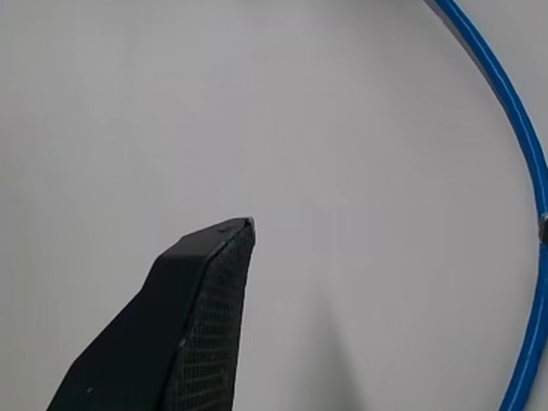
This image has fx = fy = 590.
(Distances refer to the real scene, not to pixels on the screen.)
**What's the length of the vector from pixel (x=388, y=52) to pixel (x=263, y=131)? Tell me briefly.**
~0.051 meters

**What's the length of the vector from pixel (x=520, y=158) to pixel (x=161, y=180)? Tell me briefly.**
~0.110 meters

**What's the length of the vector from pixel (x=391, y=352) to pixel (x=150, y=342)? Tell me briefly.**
~0.094 meters

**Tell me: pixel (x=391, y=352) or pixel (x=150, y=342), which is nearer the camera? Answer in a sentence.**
It looks like pixel (x=150, y=342) is nearer.

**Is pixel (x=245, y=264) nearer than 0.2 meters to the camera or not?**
Yep

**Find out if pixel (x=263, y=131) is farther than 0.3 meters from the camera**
Nope

